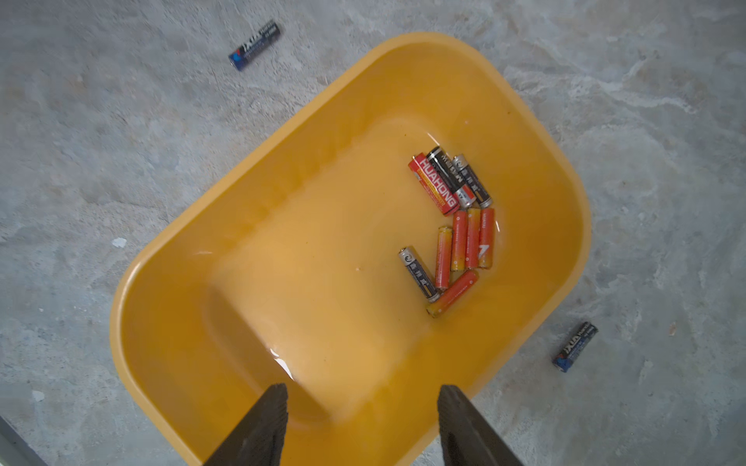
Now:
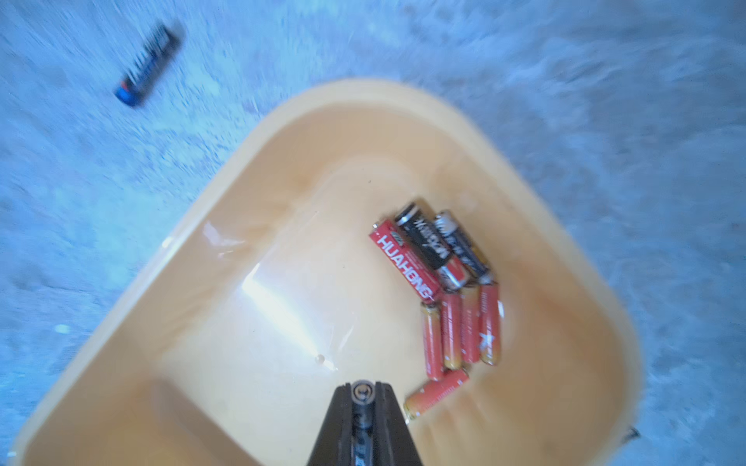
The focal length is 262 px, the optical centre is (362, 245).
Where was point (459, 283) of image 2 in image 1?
[470, 202]
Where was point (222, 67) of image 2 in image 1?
[306, 54]
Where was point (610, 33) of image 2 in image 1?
[542, 67]
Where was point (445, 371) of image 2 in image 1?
[459, 275]
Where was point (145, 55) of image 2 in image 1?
[257, 35]
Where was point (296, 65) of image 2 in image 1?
[357, 60]
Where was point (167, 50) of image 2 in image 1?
[272, 36]
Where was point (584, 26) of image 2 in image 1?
[528, 61]
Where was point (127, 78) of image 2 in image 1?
[241, 47]
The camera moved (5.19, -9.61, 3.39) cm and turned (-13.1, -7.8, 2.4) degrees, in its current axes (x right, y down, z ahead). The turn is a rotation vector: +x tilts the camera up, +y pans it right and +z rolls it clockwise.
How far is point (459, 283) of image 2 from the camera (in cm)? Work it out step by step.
In image 1: (470, 202)
Lens distortion: small
Corrected for the turn = (470, 202) rotated by (13.1, 7.8, -2.4) degrees = (521, 125)
Shift in y = 125 - 283 = -158 px
Pixels from centre = 125 - 245 = -120 px
Depth = (focal length · move down - pixels from centre · move ahead) / shift = (262 · (-9.61) - (-120) · 3.39) / (-158) = (-2517.82 - (-406.8)) / (-158) = -2111.02 / (-158) = 13.4 cm
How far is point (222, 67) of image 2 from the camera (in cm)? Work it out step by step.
In image 1: (306, 54)
Lens distortion: small, but non-square pixels can throw off triangulation
Depth by eye ≈ 14.5 cm
